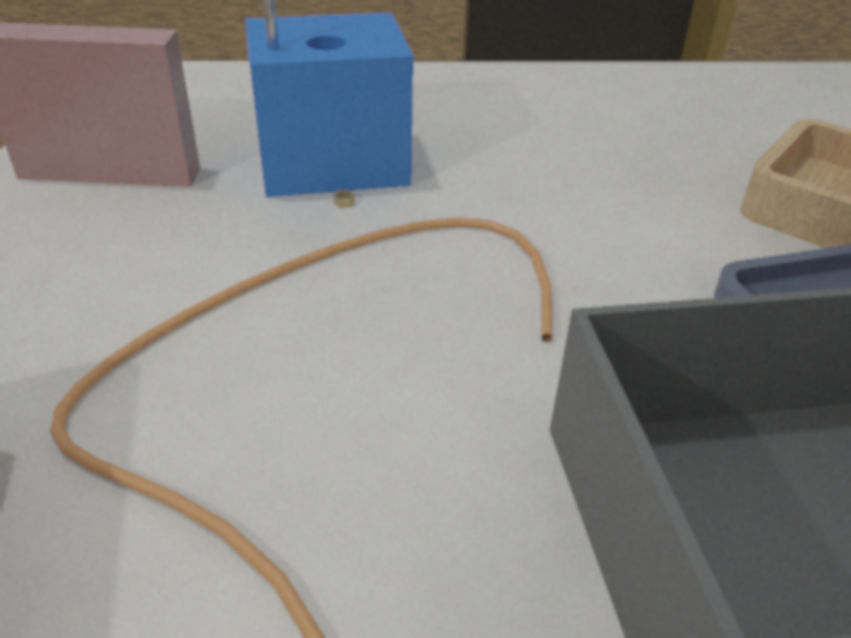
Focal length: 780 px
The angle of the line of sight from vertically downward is 51°.
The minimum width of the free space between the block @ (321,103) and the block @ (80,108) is 3.3 cm.
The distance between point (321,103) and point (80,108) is 12.0 cm.
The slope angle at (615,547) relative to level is 90°.
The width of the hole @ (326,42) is 2.0 cm.
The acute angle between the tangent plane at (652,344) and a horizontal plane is 90°.
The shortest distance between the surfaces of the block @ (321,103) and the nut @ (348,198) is 0.7 cm.
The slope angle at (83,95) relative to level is 90°.
